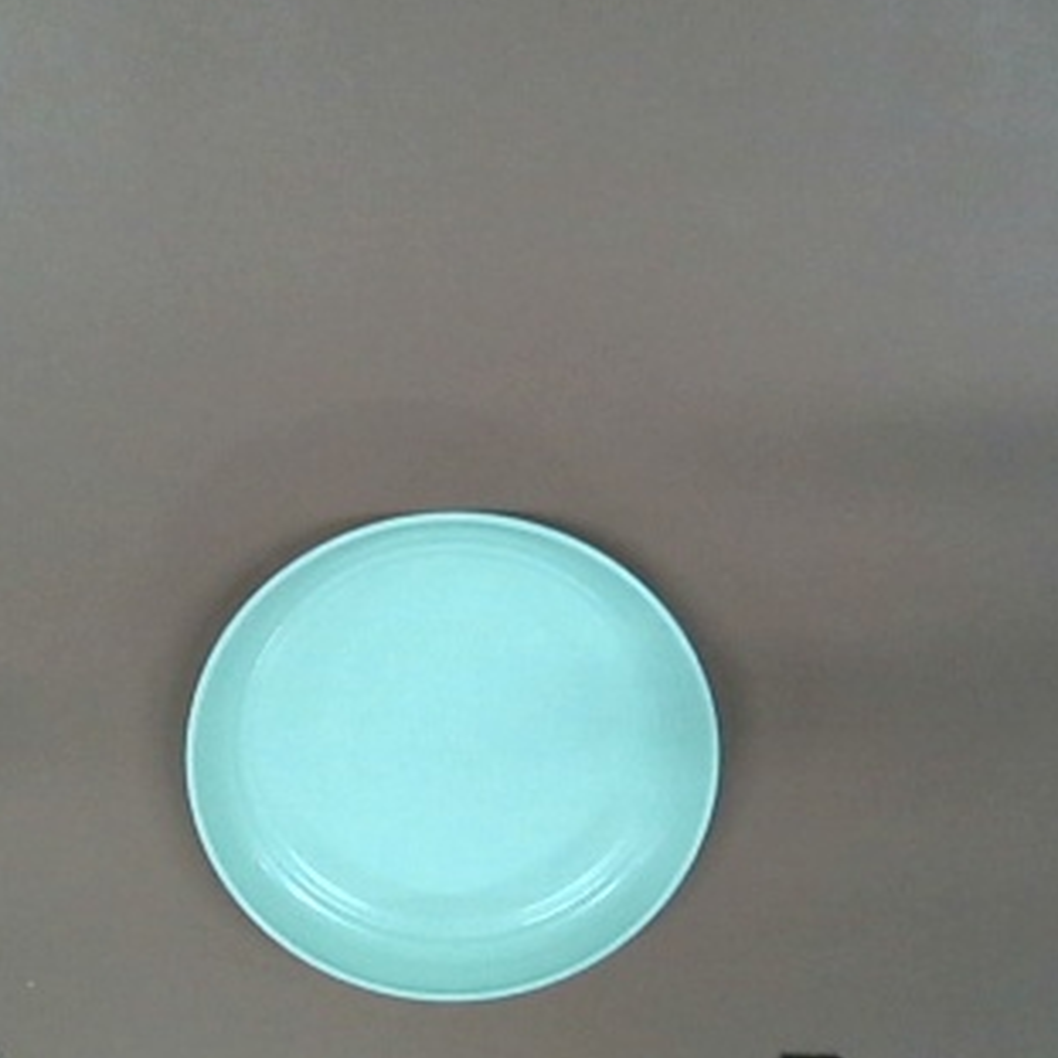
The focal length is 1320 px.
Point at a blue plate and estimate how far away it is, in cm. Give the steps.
Pixel: (454, 743)
Endpoints: (188, 756), (716, 756)
Size in pixels = 716 - 188 = 528 px
True size ~ 19.7 cm
Depth = focal length * true size / size in pixels = 1320 * 19.7 / 528 = 49.2 cm
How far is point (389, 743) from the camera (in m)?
0.51
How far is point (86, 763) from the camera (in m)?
0.51
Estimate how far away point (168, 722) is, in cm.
50.9
